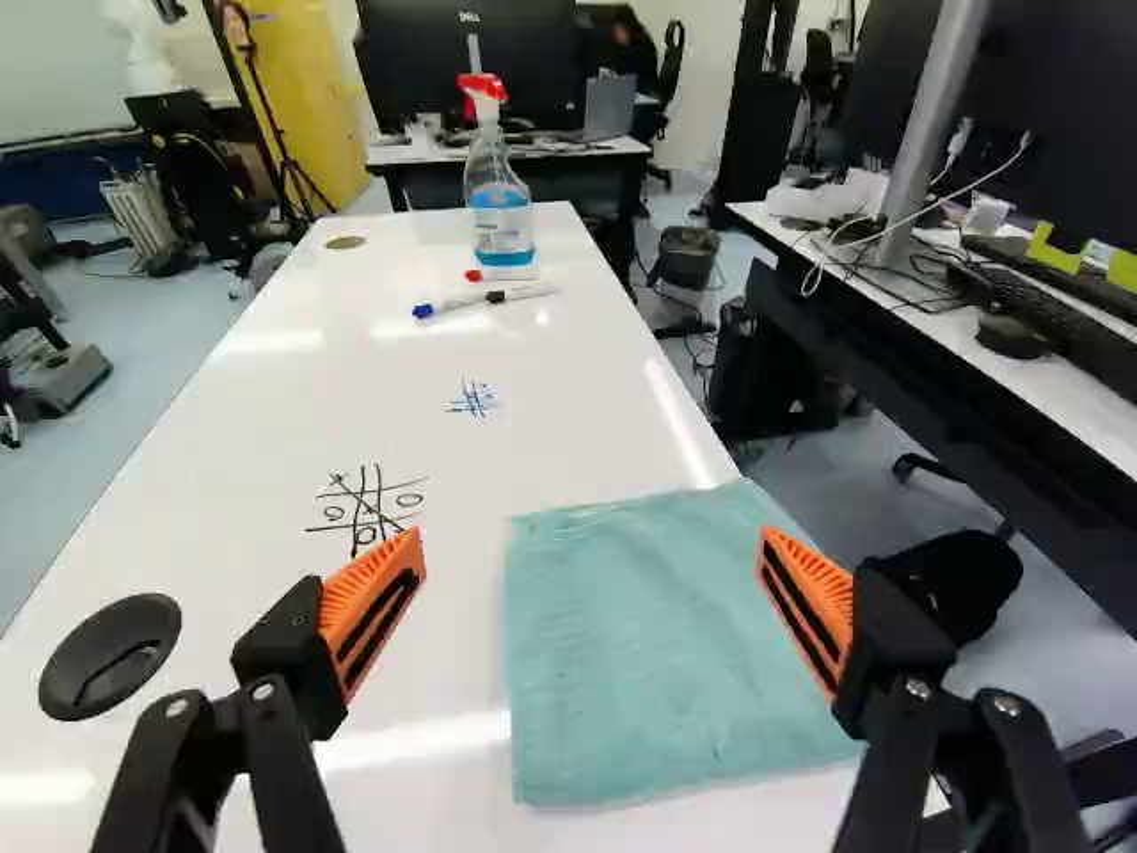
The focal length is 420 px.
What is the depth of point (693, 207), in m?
3.387
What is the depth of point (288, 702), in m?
0.100
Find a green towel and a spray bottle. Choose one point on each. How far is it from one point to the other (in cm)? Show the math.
Green towel: at (658, 649), depth ≈ 27.2 cm
Spray bottle: at (501, 223), depth ≈ 72.6 cm
Offset in the image plane ≈ 54.6 cm
Depth offset = 72.6 - 27.2 = 45.4 cm
Total distance = sqrt(offset in the image plane^2 + depth offset^2) = sqrt(54.6^2 + 45.4^2) = 71.0 cm
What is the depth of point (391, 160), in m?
1.492
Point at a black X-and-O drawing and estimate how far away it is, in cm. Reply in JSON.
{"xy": [366, 509], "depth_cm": 37.9}
